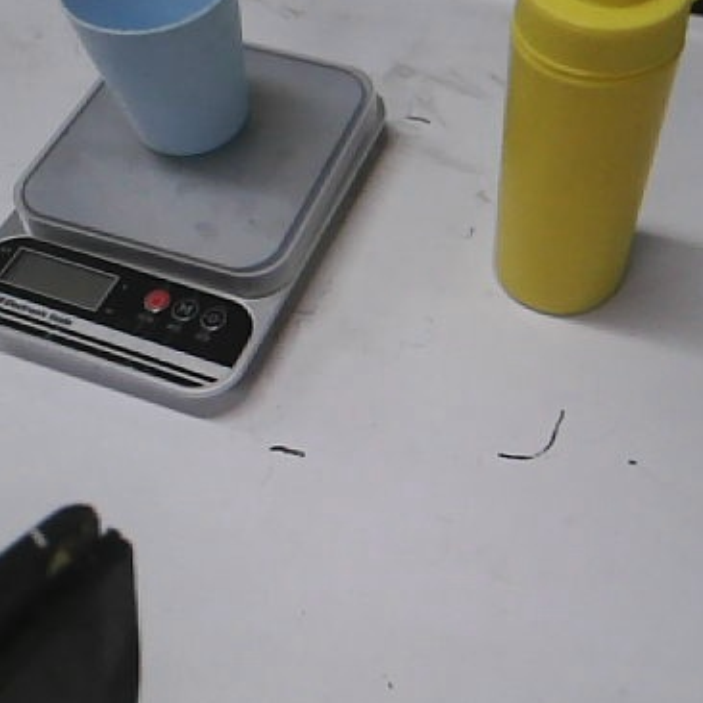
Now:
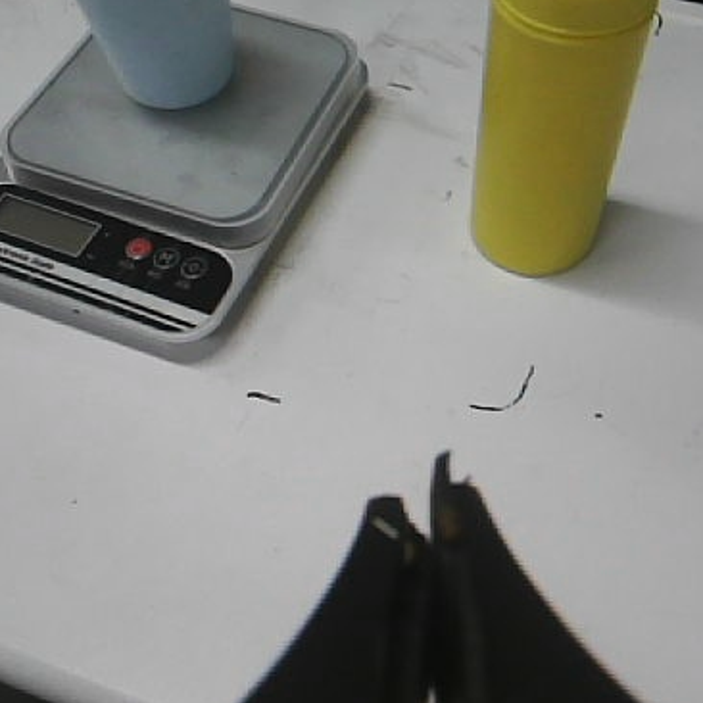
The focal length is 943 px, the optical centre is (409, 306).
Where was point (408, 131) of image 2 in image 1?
[427, 166]
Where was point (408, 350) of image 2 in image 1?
[434, 397]
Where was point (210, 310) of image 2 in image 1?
[231, 362]
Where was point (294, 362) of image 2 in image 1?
[318, 413]
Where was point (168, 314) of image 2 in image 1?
[188, 368]
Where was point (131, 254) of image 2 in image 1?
[150, 307]
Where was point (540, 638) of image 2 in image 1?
on the gripper
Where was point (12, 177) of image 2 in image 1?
[27, 230]
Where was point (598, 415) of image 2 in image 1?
[632, 462]
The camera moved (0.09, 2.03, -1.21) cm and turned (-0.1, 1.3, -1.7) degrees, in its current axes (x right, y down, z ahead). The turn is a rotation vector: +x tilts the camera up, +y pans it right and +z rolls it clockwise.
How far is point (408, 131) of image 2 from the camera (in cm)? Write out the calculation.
Same point in image 1: (427, 166)
Lens distortion: small
Corrected for the turn = (427, 166) rotated by (0.1, -1.3, 1.7) degrees = (410, 165)
Disparity in y = 165 - 131 = 34 px
Pixels from centre = 165 - 306 = -141 px
Depth = (focal length * move down - pixels from centre * move ahead) / disparity = (943 * 2.03 - (-141) * (-1.21)) / 34 = (1914.29 - 170.61) / 34 = 1743.68 / 34 = 51.3 cm
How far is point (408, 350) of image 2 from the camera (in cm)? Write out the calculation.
Same point in image 1: (434, 397)
Lens distortion: small
Corrected for the turn = (434, 397) rotated by (0.1, -1.3, 1.7) degrees = (410, 396)
Disparity in y = 396 - 350 = 46 px
Pixels from centre = 396 - 306 = 90 px
Depth = (focal length * move down - pixels from centre * move ahead) / disparity = (943 * 2.03 - 90 * (-1.21)) / 46 = (1914.29 - (-108.9)) / 46 = 2023.19 / 46 = 44.0 cm
